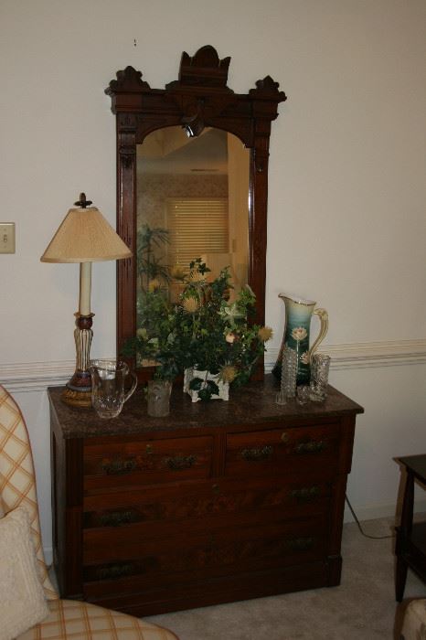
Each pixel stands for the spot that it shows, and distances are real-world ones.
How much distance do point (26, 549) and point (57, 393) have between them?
775 mm

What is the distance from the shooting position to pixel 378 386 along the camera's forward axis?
2947 mm

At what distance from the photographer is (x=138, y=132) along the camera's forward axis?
2322 millimetres

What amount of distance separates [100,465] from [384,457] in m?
1.49

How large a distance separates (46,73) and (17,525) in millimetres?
1502

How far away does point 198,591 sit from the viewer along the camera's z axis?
7.75ft

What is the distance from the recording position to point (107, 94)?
232 cm

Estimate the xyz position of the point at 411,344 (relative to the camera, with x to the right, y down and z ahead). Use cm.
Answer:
(90, 11, 294)

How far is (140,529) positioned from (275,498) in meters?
0.51

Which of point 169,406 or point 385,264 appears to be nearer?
point 169,406

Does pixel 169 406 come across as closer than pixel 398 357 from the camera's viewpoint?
Yes

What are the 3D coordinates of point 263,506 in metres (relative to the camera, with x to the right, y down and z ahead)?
(0.19, 0.68, 2.36)

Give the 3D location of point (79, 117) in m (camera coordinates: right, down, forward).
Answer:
(-0.48, -0.72, 2.31)

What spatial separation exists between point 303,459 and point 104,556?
0.78 m

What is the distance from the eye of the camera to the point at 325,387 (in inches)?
98.0

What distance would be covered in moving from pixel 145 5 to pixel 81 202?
30.0 inches

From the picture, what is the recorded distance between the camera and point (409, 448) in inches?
120

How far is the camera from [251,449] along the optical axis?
7.51 feet

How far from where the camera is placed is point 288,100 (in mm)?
2541

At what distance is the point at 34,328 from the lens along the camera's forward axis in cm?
239
